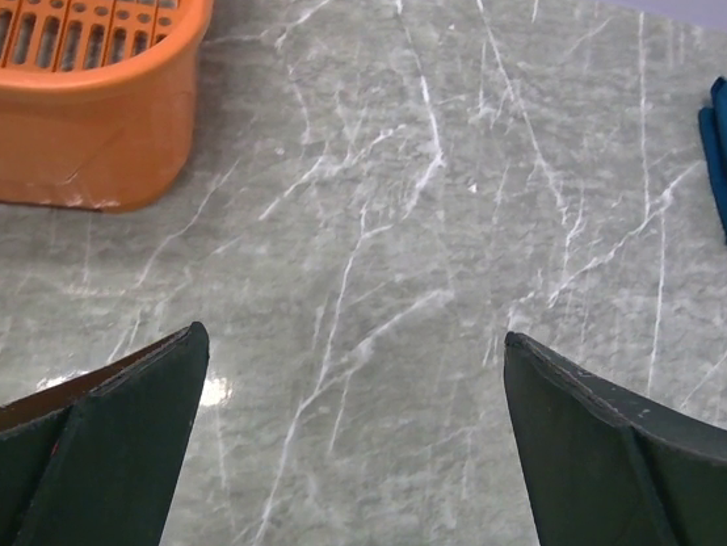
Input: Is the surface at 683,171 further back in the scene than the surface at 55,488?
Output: yes
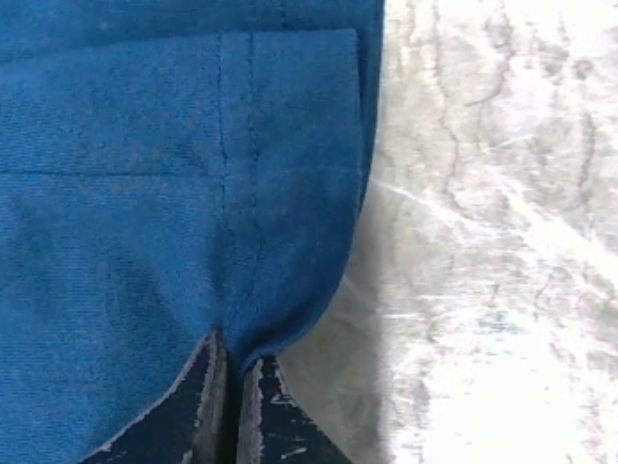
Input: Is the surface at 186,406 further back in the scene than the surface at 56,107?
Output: no
